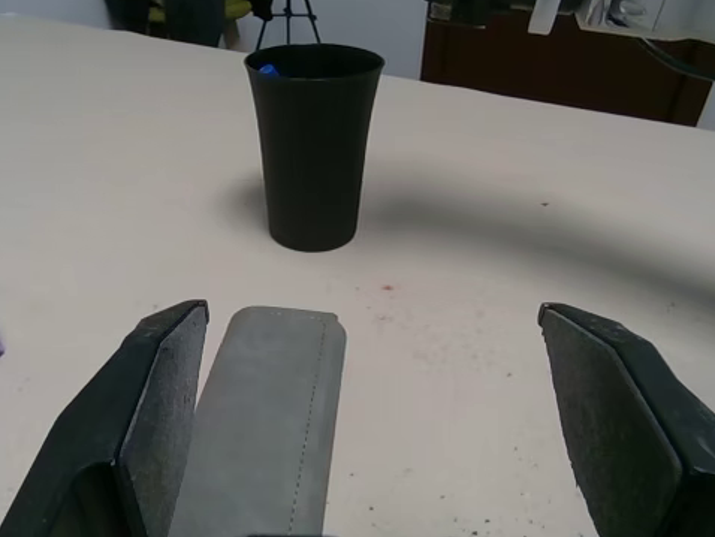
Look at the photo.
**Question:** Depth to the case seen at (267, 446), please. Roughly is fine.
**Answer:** 22 cm

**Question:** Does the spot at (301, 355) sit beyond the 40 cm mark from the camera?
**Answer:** no

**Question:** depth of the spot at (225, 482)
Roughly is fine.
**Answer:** 21 cm

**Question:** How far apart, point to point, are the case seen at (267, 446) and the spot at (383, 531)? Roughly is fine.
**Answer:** 5 cm

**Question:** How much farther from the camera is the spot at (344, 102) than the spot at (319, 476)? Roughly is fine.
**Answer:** 10 cm

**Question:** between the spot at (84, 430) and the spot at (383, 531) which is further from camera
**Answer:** the spot at (383, 531)

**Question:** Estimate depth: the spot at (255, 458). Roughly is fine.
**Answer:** 21 cm

